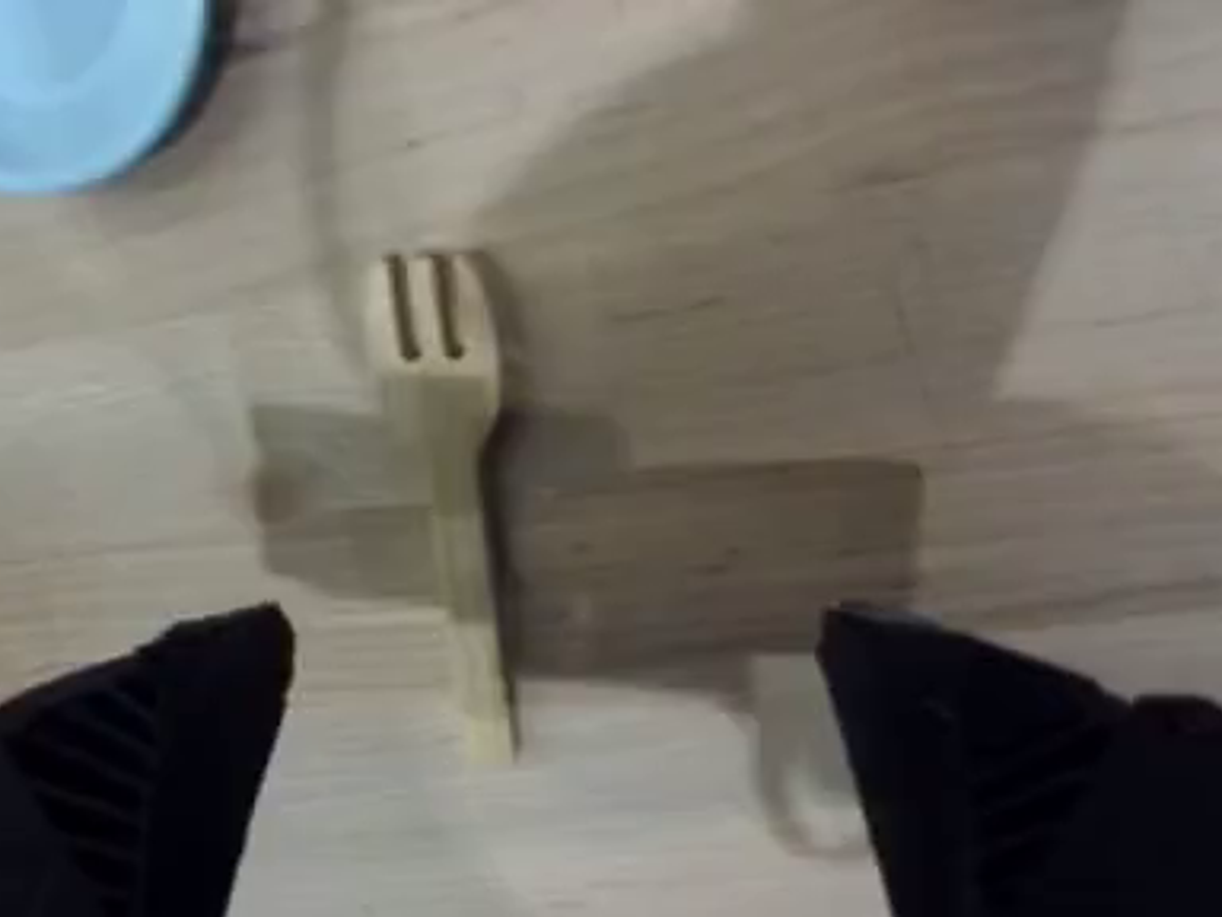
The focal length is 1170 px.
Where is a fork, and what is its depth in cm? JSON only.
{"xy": [447, 479], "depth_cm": 23.5}
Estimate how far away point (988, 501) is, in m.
0.22
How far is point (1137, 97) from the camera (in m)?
0.19
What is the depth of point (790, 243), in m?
0.21
